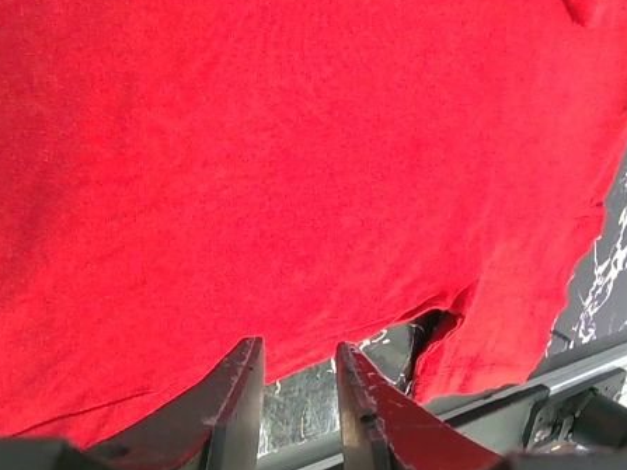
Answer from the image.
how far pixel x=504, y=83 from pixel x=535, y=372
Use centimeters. They're about 30.9 cm apart.
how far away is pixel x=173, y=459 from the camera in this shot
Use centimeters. 6.6 cm.
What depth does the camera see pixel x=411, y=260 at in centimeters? Looks like 36.5 cm.
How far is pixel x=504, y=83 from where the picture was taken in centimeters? The camera is 37.2 cm from pixel x=504, y=83.
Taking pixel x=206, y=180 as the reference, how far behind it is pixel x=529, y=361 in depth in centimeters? My estimate is 25.1 cm.
